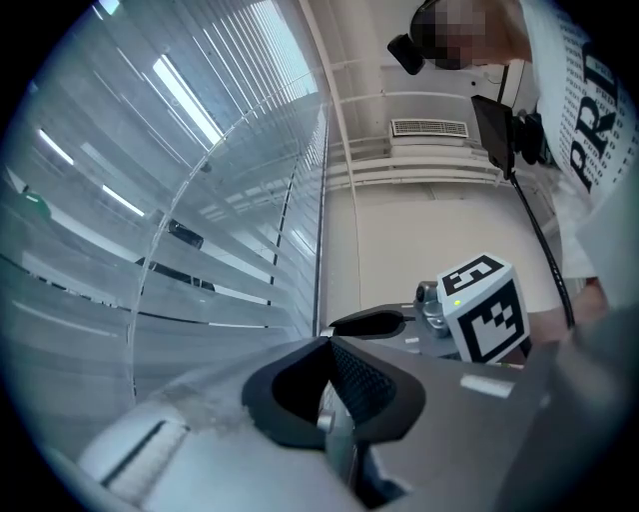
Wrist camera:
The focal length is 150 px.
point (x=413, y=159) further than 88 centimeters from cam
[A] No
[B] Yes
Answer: B
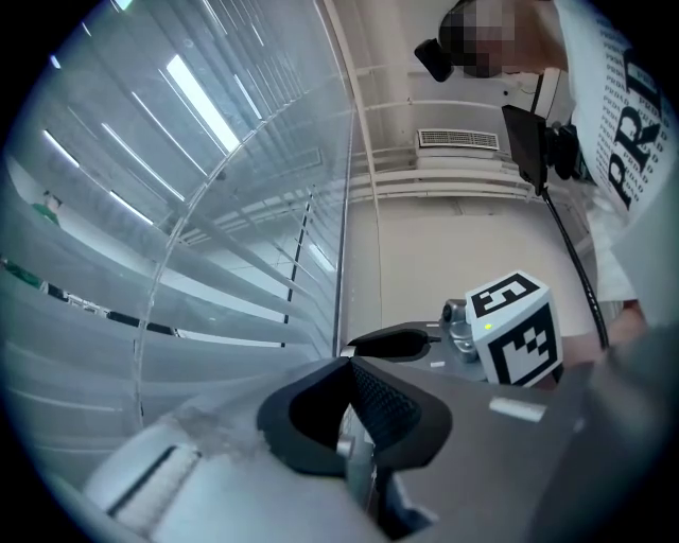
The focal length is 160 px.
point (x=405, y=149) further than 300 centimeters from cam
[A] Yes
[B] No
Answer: B
